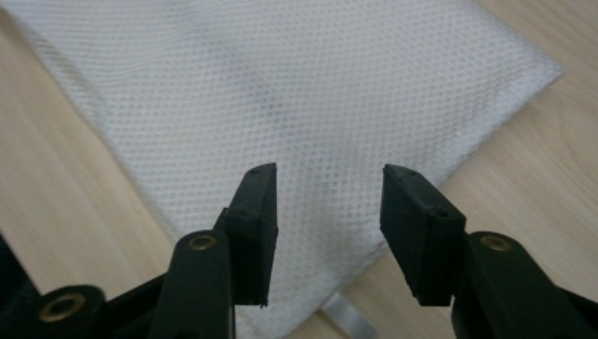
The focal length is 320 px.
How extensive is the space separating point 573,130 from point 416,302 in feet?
0.390

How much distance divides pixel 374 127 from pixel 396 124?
0.011m

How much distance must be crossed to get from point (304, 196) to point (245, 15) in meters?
0.109

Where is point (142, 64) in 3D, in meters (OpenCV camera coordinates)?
(-0.087, -0.059, 0.179)

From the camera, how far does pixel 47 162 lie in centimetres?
17.0

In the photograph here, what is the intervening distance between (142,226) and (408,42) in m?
0.169

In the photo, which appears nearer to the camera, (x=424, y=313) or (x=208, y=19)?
(x=424, y=313)

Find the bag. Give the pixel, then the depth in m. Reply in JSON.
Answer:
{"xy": [286, 89], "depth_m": 0.170}

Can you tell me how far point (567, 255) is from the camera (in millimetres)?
146

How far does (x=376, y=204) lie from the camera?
0.505 ft

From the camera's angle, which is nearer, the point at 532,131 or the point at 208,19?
the point at 532,131

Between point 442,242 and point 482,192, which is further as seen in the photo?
point 482,192

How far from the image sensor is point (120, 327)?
0.200 feet

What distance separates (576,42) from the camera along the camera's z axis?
17.0 centimetres

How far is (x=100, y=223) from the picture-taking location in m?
0.161

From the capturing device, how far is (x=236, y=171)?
0.161 meters

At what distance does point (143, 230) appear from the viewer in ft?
0.521

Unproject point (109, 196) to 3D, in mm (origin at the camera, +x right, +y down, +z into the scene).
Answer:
(-97, 14, 164)
